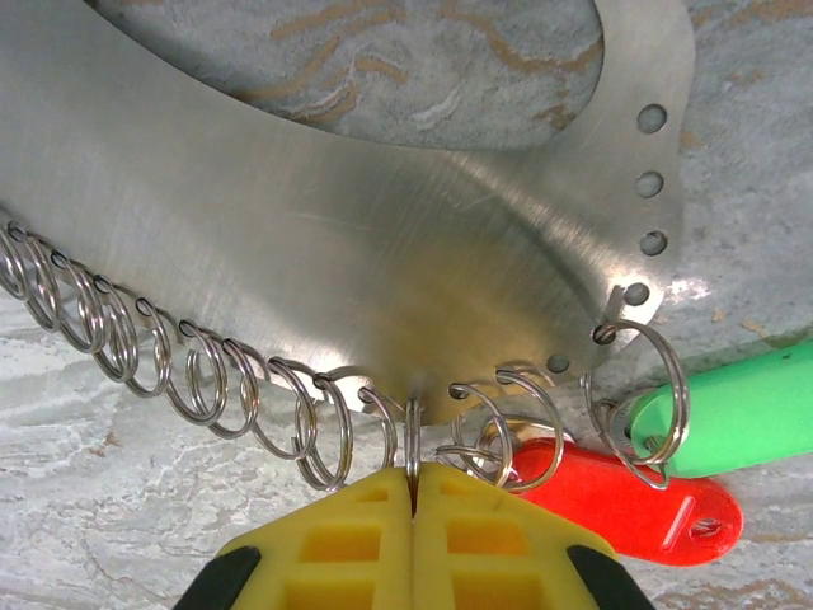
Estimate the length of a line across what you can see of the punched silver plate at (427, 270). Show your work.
Real size ≈ 12.9 cm
Edge pixels: (9, 211), (681, 211)
Size in the image = 681 - 9 = 672 px
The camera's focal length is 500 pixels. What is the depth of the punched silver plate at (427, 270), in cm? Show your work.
Depth = focal length × real size / size in the image = 500 × 12.9 / 672 = 9.6 cm
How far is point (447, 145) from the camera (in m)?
0.08
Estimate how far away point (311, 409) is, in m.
0.11
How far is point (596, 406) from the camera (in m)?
0.10
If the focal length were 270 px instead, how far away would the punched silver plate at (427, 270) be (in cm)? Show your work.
Depth = focal length × real size / size in the image = 270 × 12.9 / 672 = 5.2 cm
